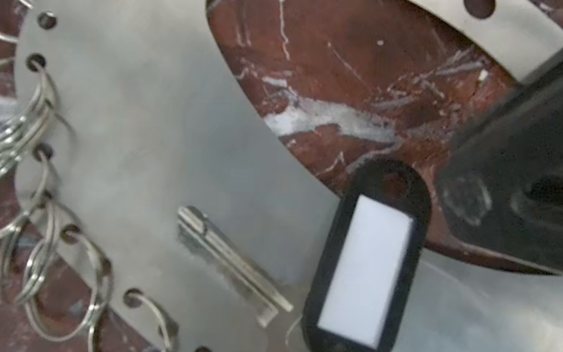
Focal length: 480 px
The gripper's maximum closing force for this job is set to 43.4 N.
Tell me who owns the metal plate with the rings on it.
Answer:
I can't tell who owns it from the photo.
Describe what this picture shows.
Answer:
A black key tag with a white label and a small silver metal piece lie on a flat metal plate with rings through holes along its edge, on a reddish-brown marbled surface.
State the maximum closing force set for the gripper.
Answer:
43.4 N
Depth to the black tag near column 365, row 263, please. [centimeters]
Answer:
approximately 10.8cm
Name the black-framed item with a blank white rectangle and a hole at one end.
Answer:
A key tag
